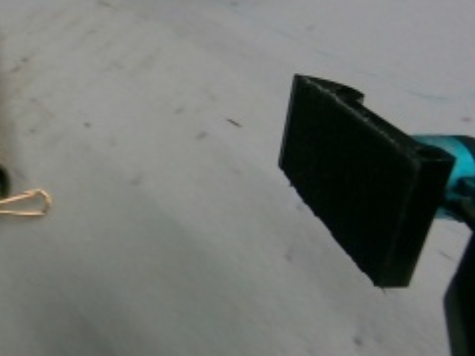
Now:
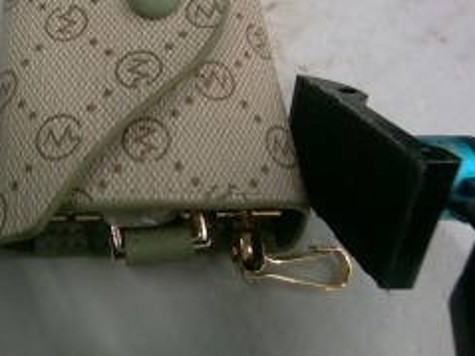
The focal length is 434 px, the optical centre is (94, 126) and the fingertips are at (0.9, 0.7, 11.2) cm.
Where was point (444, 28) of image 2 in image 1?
[121, 61]
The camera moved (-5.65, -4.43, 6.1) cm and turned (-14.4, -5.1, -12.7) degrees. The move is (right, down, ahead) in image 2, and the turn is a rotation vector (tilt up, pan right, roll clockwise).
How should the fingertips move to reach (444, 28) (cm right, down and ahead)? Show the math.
In image 1: (121, 61)
Lens distortion: small
Without the rotation = (121, 61) rotated by (14.4, 5.1, 12.7) degrees = (191, -45)
Disparity in x = 191 − 444 = -253 px
Pixels from centre = 191 − 94 = 97 px
Depth = (focal length × move right − pixels from centre × move ahead) ÷ disparity = (434 × (-5.65) − 97 × 6.1) ÷ (-253) = (-2452.1 − 591.7) ÷ (-253) = -3043.8 ÷ (-253) = 12.0 cm
Right of the camera = (x − centre x) × depth ÷ focal length = (444 − 94) × 12.0 ÷ 434 = 9.7 cm
Down from the camera = (y − centre y) × depth ÷ focal length = (28 − 126) × 12.0 ÷ 434 = -2.7 cm
Offset = (right, down, depth) − fingertips = (9.7, -2.7, 12.0) − (0.9, 0.7, 11.2) = (8.8, -3.4, 0.8) cm
Would closing now pinch that exact spot? no
